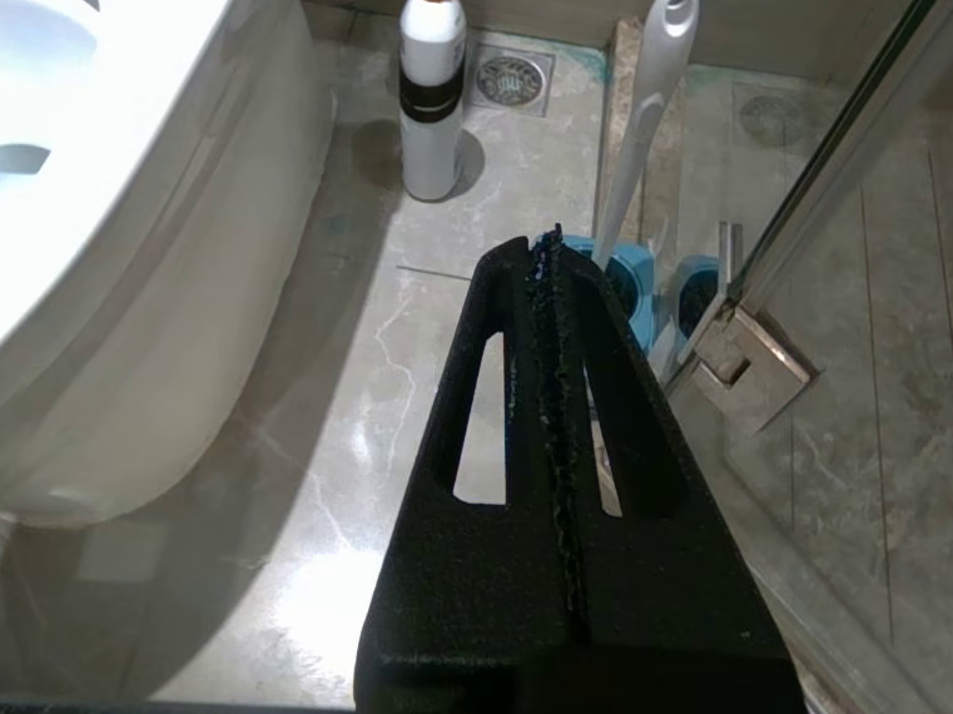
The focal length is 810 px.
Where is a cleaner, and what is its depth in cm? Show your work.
Location: (433, 14)
Opposite edges: (400, 75), (464, 77)
Span in pixels = sqrt((464 - 400)^2 + (77 - 75)^2) = 64 px
Actual span: about 5.7 cm
Depth = focal length * actual span / span in pixels = 810 * 5.7 / 64 = 72.1 cm
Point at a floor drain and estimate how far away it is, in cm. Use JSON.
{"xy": [511, 70], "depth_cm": 90.7}
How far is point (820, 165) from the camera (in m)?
0.353
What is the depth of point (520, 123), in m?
0.877
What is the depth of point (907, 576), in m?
0.632
